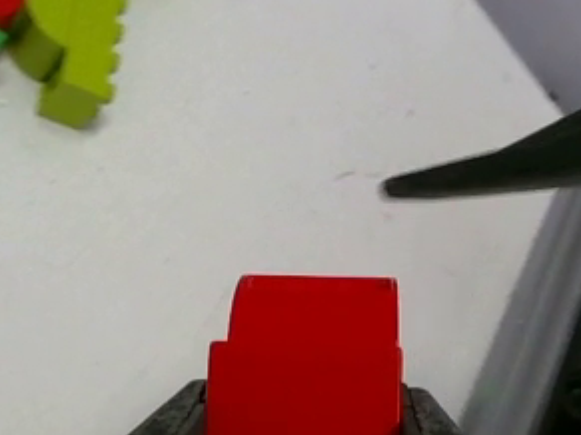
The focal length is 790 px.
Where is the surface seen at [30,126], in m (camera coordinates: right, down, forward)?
(-0.110, -0.038, 0.348)

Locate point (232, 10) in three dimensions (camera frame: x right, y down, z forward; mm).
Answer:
(-31, -112, 447)

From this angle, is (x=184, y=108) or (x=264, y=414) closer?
(x=264, y=414)

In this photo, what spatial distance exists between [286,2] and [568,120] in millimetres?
330

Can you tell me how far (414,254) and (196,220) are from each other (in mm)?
147

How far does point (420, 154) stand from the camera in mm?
504

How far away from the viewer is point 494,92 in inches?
22.89

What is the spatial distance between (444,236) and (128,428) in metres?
0.246

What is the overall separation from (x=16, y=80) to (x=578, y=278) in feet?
1.305

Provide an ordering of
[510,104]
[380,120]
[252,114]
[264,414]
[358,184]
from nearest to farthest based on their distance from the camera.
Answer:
[264,414] < [252,114] < [358,184] < [380,120] < [510,104]

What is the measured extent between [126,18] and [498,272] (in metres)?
0.276

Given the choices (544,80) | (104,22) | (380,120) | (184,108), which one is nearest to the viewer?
(104,22)

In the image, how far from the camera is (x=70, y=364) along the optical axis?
1.046 feet

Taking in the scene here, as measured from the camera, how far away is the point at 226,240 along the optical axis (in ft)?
1.273

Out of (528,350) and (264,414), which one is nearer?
(264,414)

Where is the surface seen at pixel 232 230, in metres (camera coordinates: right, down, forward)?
(-0.028, 0.007, 0.393)

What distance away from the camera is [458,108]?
547 mm

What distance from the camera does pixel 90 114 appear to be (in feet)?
1.148

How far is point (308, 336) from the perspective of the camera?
137 millimetres

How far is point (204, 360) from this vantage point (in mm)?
356

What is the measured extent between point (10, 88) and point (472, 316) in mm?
290

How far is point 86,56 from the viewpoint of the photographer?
1.115 ft

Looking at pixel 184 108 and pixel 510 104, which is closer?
pixel 184 108
